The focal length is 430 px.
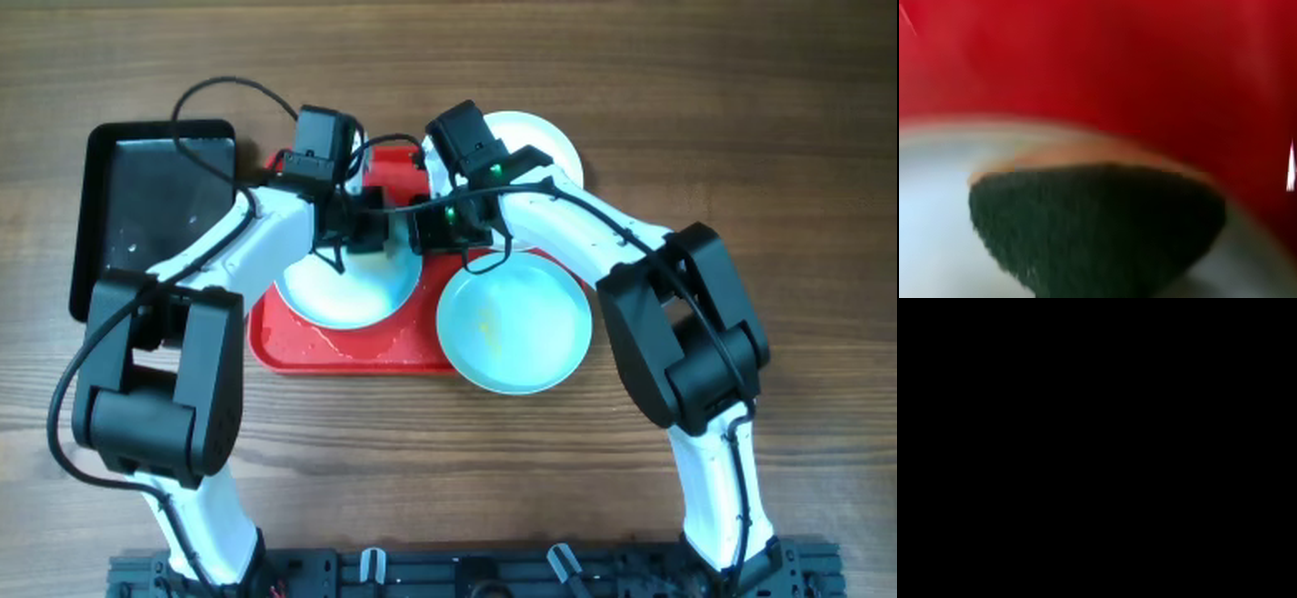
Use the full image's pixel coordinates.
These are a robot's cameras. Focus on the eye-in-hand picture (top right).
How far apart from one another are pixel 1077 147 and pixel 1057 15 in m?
0.033

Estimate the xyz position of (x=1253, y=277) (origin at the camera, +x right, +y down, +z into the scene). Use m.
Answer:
(0.042, 0.035, 0.113)

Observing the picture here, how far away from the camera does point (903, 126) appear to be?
10.0 centimetres

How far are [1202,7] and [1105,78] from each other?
33 mm

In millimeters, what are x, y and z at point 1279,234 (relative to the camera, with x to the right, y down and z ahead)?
(53, 25, 124)

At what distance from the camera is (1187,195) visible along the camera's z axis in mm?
78

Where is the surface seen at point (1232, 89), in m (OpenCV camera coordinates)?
(0.037, -0.016, 0.118)

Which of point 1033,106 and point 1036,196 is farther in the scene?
point 1033,106

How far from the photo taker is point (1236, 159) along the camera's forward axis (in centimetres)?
11.9

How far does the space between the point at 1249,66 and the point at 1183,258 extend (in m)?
0.065

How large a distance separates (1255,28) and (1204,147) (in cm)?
3.6

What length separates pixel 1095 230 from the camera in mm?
73

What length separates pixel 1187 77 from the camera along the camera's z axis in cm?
11.5

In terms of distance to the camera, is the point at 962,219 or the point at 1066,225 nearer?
the point at 1066,225

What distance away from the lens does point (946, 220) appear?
9.9 centimetres

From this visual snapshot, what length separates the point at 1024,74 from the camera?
0.347 feet

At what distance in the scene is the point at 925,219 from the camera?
98mm

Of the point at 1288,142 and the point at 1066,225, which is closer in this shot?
the point at 1066,225

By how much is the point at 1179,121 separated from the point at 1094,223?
0.052 metres

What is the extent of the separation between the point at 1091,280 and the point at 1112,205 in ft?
0.044

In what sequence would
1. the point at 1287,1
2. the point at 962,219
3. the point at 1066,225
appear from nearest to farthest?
1. the point at 1066,225
2. the point at 962,219
3. the point at 1287,1

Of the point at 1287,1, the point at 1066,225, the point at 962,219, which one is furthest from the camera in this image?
the point at 1287,1

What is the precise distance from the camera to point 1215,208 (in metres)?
0.080
